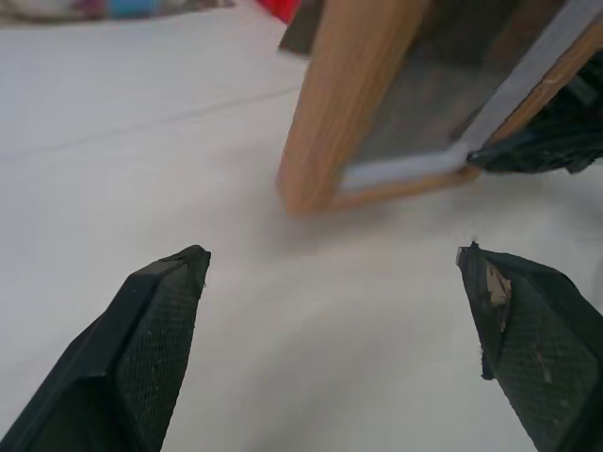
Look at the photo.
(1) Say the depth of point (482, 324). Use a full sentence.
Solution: From the viewpoint of this photo, point (482, 324) is 0.088 m away.
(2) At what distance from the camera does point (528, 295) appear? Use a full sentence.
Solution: In this image, the depth of point (528, 295) is roughly 0.071 m.
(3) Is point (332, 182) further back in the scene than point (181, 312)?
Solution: Yes
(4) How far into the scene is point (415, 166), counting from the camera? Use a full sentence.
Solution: The estimated depth of point (415, 166) from the camera is 0.190 m.
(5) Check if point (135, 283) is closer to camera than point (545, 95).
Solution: Yes
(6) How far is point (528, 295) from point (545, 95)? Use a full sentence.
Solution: The distance separating point (528, 295) and point (545, 95) is roughly 0.143 m.
